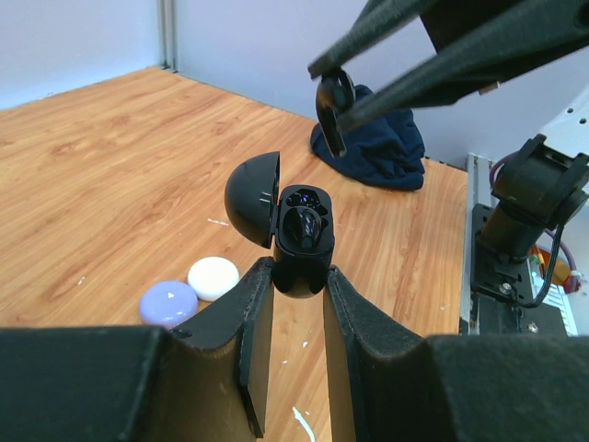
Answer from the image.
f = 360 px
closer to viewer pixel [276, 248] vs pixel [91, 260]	pixel [276, 248]
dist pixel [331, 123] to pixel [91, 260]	0.32 meters
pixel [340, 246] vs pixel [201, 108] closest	pixel [340, 246]
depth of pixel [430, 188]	0.60 meters
